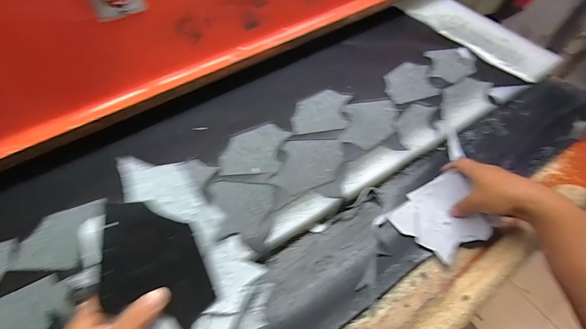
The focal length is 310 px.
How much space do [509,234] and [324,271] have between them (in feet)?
0.924

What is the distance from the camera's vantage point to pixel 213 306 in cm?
29.8

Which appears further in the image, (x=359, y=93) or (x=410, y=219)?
(x=359, y=93)

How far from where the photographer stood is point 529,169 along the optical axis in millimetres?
551

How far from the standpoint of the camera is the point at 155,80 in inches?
21.56

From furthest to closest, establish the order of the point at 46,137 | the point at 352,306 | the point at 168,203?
1. the point at 46,137
2. the point at 352,306
3. the point at 168,203

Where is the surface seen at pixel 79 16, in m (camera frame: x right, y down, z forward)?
(-0.301, -0.210, 0.438)

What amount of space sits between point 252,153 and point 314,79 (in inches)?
12.12

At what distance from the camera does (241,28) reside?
555 millimetres

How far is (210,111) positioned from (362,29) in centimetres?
43.0

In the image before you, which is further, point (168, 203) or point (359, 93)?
point (359, 93)

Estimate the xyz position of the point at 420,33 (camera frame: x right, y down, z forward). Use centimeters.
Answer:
(30.9, -31.8, 75.0)

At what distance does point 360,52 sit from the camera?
766 millimetres

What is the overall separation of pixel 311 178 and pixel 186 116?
265mm

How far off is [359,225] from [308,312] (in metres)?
0.157

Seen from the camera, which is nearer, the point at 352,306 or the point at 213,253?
the point at 213,253

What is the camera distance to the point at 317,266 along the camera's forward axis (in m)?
0.471

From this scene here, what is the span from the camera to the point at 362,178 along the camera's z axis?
51.2 centimetres

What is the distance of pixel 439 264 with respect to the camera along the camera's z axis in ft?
1.466

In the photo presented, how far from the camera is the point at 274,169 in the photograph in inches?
20.65

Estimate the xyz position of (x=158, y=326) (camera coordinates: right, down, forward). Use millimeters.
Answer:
(-124, 150, 286)

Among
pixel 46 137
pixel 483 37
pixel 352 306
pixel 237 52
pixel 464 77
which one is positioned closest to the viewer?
pixel 352 306

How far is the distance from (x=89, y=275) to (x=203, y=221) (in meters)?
0.106
